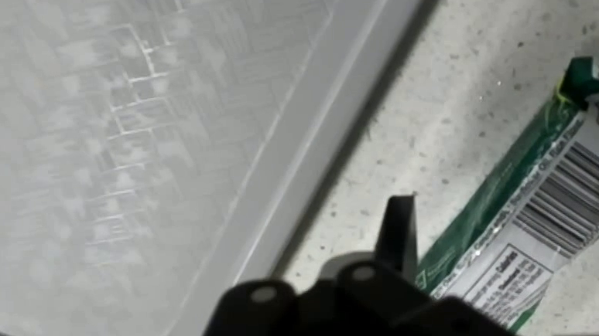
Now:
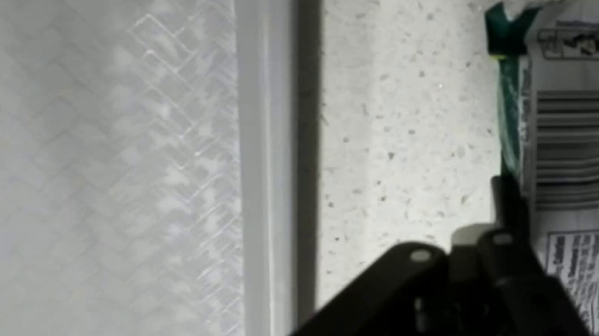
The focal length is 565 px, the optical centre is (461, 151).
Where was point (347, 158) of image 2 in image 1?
[373, 178]
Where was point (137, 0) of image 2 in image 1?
out of view
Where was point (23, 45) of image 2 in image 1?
out of view
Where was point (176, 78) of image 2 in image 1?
[247, 34]
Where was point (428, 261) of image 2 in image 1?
on the gripper
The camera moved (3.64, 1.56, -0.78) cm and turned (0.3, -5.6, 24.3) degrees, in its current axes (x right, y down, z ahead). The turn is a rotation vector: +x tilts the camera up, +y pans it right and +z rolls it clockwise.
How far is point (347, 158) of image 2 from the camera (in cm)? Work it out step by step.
In image 1: (373, 178)
Lens distortion: small
Without the rotation = (373, 178) rotated by (-0.3, 5.6, -24.3) degrees = (447, 203)
Parallax in x = 447 − 347 = 100 px
Pixels from centre = 447 − 461 = -14 px
Depth = (focal length × move right − pixels from centre × move ahead) ÷ parallax = (565 × 3.64 − (-14) × (-0.78)) ÷ 100 = (2056.6 − 10.92) ÷ 100 = 2045.68 ÷ 100 = 20.5 cm
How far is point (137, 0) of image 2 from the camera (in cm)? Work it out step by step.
In image 1: out of view, so can't triangulate
Estimated depth ≈ 17.5 cm
